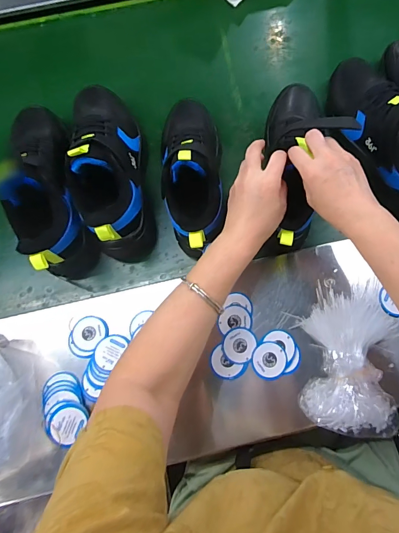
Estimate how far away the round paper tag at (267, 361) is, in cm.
46.5
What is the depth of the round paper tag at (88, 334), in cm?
48.0
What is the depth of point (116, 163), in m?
0.48
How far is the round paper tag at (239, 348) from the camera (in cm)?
47.1
